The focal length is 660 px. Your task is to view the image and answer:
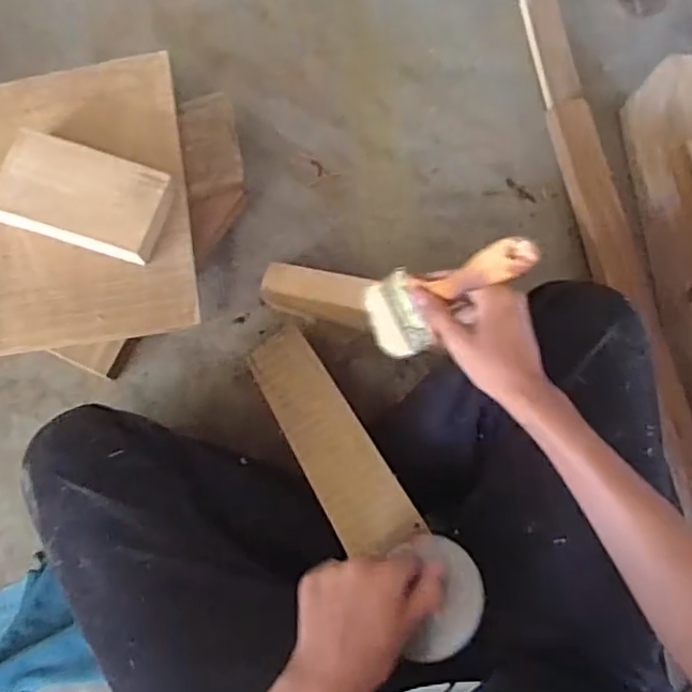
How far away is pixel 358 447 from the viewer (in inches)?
24.65

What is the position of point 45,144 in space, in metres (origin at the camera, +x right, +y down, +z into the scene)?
(-0.304, -0.204, 0.657)

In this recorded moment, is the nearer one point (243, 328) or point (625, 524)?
point (625, 524)

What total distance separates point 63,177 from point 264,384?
11.59 inches

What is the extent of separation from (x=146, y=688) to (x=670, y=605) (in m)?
0.391

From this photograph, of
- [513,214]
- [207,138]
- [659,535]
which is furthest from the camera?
[513,214]

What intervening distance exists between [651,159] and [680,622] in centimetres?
58.0

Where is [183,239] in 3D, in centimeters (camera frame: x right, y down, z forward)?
(-17.3, -11.3, 69.2)

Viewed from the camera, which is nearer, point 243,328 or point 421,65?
point 243,328

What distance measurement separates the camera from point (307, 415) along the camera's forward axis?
2.208 feet

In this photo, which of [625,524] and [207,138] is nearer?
[625,524]

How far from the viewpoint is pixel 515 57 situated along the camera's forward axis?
0.889m

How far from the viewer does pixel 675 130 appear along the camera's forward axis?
2.541 feet

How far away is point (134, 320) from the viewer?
67.5 cm

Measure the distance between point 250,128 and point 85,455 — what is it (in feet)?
1.643

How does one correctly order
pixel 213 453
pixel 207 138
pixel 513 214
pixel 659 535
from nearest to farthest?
1. pixel 659 535
2. pixel 213 453
3. pixel 207 138
4. pixel 513 214

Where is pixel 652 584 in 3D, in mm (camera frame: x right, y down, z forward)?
(208, 162, 449)

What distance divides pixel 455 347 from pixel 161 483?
10.89 inches

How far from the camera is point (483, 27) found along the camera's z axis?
0.893 metres

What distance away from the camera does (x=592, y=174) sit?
792mm

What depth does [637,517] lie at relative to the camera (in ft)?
1.493

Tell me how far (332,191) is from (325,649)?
1.870 ft

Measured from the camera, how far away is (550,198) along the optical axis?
84.4 centimetres
